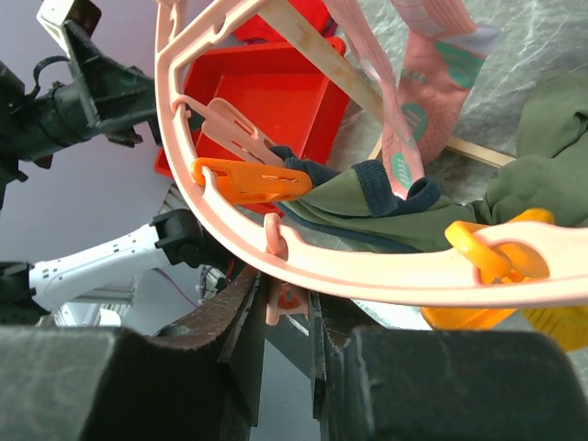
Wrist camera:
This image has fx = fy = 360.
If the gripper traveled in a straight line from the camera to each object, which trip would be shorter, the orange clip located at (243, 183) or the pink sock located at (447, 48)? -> the orange clip
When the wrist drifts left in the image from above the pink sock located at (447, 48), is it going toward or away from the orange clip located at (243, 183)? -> toward
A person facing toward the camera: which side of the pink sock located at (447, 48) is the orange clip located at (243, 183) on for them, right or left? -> right
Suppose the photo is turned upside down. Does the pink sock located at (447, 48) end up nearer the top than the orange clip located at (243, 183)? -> no
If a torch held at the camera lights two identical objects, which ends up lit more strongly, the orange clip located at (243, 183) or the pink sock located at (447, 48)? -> the orange clip
